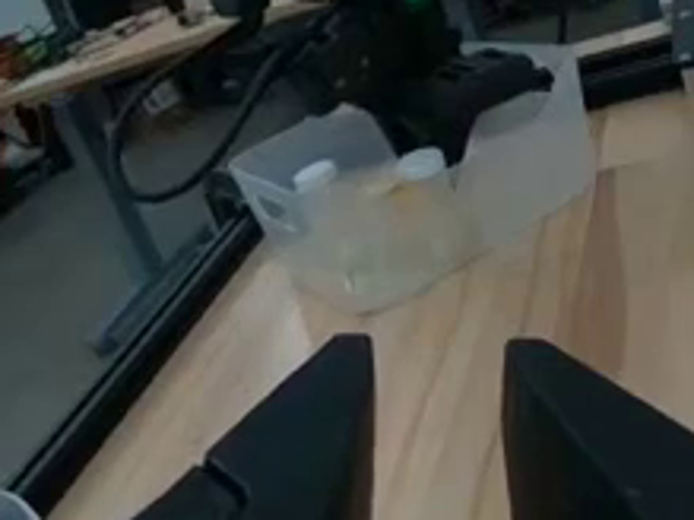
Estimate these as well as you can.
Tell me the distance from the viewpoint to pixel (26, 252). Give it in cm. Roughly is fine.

413

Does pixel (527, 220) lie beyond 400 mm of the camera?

yes

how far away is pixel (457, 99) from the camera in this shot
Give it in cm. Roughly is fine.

55

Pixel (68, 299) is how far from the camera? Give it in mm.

3429

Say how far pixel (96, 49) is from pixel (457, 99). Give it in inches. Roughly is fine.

95

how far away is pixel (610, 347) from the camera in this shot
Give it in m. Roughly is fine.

0.45

